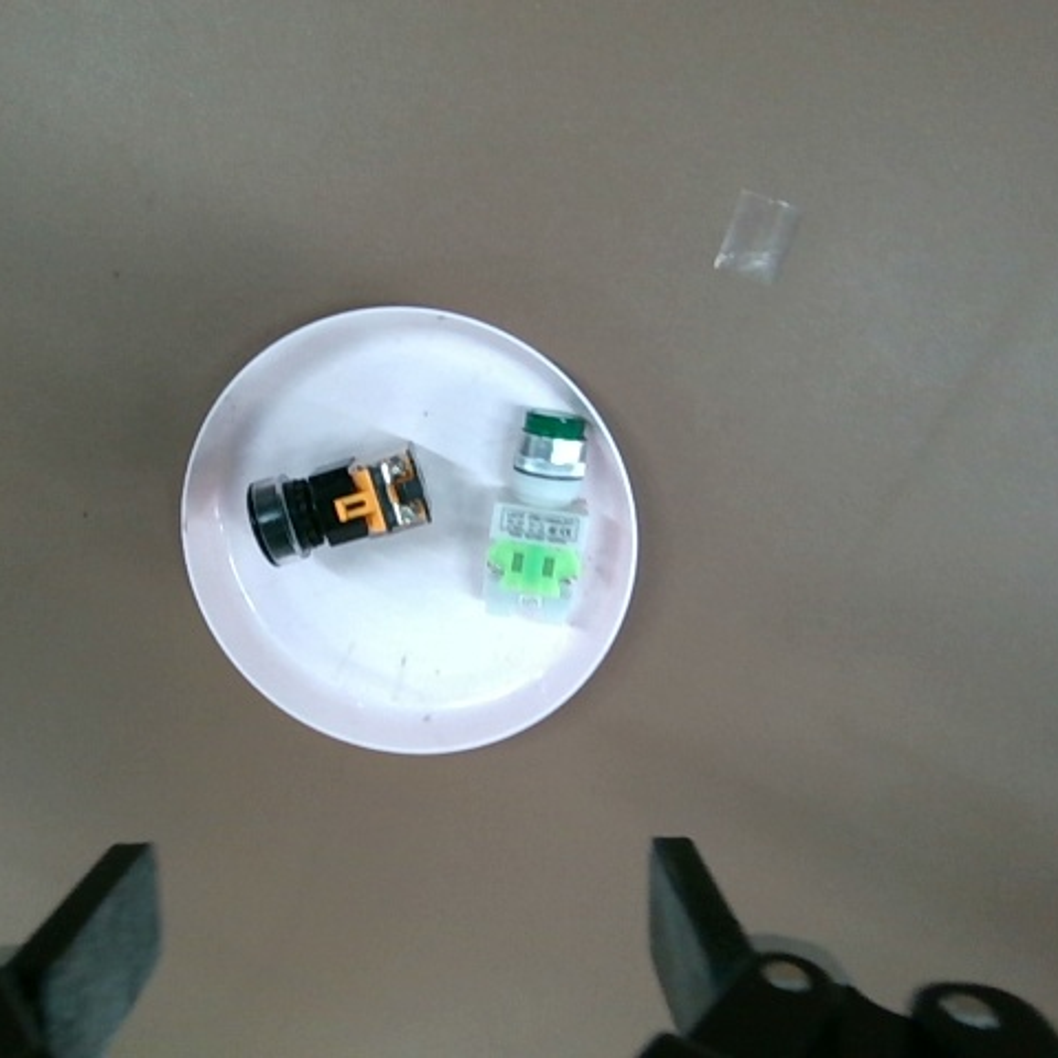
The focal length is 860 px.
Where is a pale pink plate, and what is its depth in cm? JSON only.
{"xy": [389, 649], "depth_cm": 37.5}
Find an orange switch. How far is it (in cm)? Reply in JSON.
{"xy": [344, 508], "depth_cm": 32.3}
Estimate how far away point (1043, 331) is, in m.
0.312
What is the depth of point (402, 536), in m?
0.360
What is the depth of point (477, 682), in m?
0.372
